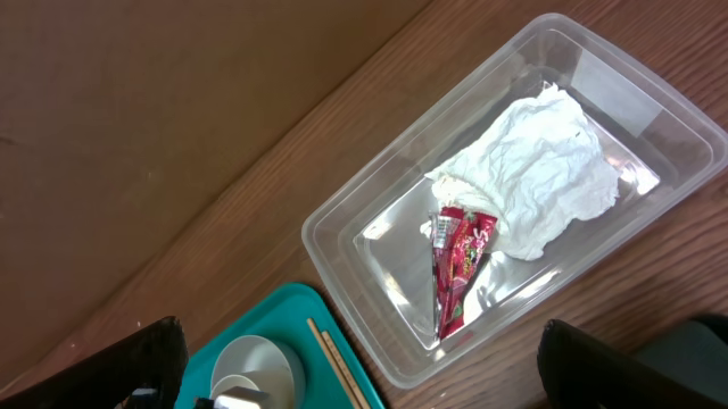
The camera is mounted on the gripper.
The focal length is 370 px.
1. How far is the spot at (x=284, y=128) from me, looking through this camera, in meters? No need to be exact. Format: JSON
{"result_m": 0.53}
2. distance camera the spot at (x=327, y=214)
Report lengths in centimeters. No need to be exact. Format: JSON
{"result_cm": 38}
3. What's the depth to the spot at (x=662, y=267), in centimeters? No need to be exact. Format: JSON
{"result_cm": 34}
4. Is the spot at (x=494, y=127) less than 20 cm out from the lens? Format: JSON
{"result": false}
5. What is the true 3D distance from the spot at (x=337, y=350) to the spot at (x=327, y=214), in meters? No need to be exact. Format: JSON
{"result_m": 0.18}
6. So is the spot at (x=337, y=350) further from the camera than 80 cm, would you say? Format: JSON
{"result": false}
